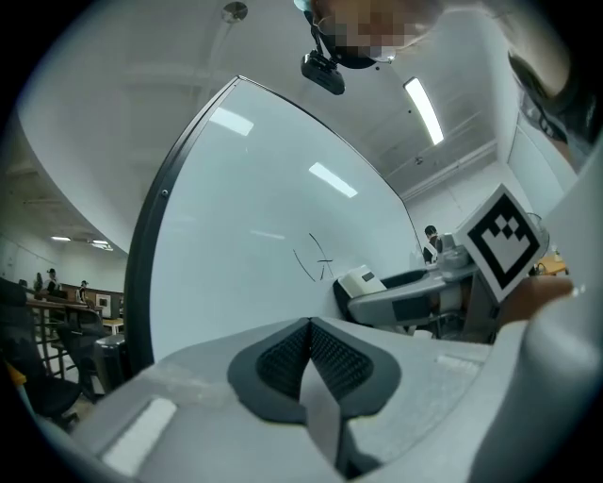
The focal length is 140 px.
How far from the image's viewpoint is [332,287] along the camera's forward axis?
0.162 m

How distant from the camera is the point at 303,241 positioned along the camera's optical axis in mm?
164

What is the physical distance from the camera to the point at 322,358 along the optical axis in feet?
0.265

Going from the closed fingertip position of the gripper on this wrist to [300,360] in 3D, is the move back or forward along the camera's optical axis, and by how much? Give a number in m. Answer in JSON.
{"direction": "back", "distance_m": 0.025}

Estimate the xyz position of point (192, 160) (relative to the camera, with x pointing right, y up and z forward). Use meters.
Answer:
(-0.112, 0.084, 0.111)

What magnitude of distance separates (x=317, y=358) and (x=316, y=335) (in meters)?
0.020

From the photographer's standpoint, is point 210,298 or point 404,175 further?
point 404,175

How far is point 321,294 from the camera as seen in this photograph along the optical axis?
0.491 ft

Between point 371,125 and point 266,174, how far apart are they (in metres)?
1.806

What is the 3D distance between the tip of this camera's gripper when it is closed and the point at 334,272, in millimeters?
76

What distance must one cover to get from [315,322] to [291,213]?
121 millimetres

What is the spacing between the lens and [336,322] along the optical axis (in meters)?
0.094

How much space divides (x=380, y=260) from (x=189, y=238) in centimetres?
29.6

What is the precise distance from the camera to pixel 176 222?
0.088m

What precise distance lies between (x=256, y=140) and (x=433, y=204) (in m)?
2.410

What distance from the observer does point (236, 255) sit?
0.111 m

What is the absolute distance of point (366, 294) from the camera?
13.1 centimetres

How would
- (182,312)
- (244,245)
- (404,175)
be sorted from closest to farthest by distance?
1. (182,312)
2. (244,245)
3. (404,175)

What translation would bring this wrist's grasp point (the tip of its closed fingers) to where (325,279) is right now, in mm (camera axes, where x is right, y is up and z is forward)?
(18, 11, 52)

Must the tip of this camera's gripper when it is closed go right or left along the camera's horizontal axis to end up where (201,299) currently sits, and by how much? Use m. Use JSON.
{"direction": "left", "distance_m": 0.079}

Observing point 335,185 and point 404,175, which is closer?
point 335,185

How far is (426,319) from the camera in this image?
0.278 feet

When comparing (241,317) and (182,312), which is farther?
(241,317)

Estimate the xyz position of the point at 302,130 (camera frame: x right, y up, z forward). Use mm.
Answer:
(0, 261, 279)

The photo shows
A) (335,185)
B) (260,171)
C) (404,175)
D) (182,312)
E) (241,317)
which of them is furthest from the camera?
(404,175)

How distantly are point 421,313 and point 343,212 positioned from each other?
19.1 centimetres

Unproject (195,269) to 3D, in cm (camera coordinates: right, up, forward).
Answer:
(-7.8, -1.9, 8.8)
